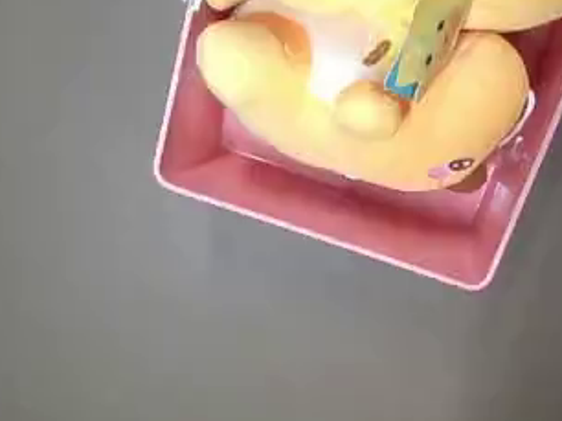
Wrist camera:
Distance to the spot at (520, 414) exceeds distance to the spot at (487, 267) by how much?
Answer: Roughly 13.7 cm.
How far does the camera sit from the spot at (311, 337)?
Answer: That's 62.1 cm.
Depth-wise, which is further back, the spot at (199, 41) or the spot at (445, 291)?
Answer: That's the spot at (445, 291).
